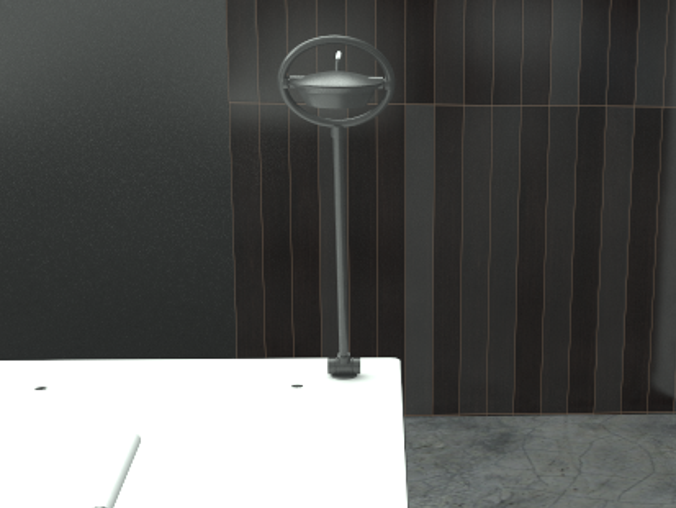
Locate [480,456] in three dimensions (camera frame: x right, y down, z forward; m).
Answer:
(0.37, 0.53, 3.78)

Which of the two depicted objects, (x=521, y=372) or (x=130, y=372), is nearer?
(x=130, y=372)

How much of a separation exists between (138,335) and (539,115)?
125 cm

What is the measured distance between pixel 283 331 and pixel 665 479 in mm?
1124

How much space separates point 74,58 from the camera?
388 centimetres

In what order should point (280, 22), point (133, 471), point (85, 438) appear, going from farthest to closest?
point (280, 22)
point (85, 438)
point (133, 471)

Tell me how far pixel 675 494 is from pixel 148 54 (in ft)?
5.77

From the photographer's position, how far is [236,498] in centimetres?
179

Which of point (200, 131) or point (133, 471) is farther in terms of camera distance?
point (200, 131)

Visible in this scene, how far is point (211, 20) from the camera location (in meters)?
3.84

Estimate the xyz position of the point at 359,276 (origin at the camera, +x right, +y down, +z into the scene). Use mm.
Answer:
(60, 60, 3985)

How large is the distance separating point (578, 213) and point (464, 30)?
0.59m

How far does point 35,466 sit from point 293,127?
6.81 ft

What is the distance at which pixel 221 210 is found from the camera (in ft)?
13.0

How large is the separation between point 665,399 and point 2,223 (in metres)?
1.88

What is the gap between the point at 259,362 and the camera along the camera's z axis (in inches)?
92.6

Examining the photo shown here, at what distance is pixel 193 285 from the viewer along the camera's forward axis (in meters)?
4.02

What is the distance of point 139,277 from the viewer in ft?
13.2

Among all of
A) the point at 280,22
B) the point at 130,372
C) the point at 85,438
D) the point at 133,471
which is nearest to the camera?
the point at 133,471

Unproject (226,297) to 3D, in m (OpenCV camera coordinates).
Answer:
(-0.30, 0.12, 4.03)

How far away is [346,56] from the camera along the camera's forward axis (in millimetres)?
3838

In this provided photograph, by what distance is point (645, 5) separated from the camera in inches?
149
